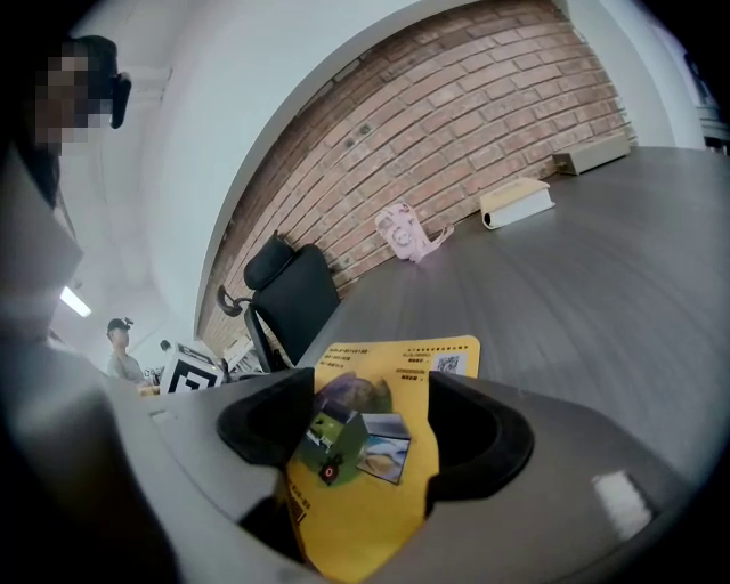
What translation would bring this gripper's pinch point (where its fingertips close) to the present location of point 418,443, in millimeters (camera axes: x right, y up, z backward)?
(46, -70, 0)

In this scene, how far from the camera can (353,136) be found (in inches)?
18.72

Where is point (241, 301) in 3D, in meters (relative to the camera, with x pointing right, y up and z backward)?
(-0.771, -0.079, -0.897)

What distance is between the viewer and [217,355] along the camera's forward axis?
2662 millimetres

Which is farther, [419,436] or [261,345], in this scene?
[261,345]

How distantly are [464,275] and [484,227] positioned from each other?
0.668ft

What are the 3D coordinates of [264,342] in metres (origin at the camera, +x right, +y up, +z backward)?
(-0.517, -0.267, -0.749)

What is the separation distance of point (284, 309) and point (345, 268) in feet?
1.181

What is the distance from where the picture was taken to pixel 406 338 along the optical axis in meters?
0.232

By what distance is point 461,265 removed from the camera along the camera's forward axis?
0.299 m

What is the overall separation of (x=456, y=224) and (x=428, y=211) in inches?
4.13

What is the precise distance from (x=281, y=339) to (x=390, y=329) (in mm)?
770

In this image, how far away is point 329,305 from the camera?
0.706 metres

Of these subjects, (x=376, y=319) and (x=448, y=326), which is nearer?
(x=448, y=326)

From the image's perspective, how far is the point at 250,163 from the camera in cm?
52.0

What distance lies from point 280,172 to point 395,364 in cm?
82.5

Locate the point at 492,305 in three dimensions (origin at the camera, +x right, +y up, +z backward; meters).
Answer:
(0.145, -0.020, -0.178)

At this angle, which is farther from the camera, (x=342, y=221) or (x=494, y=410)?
(x=342, y=221)

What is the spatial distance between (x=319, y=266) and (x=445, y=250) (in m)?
0.485

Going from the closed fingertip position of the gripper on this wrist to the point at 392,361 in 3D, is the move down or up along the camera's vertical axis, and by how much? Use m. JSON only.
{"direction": "down", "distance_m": 0.040}

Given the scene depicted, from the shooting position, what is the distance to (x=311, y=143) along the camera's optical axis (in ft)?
1.695

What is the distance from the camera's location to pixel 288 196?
655 mm

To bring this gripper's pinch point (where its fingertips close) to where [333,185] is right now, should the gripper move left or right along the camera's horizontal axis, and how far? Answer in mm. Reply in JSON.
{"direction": "left", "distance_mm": 127}

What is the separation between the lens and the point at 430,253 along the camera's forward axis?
17.66 inches

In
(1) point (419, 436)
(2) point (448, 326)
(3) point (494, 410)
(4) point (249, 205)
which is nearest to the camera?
(3) point (494, 410)

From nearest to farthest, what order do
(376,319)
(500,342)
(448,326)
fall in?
(500,342) < (448,326) < (376,319)

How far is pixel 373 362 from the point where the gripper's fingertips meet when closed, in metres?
0.134
